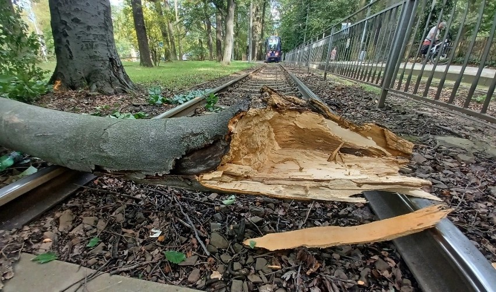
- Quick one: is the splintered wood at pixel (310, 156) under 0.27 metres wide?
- No
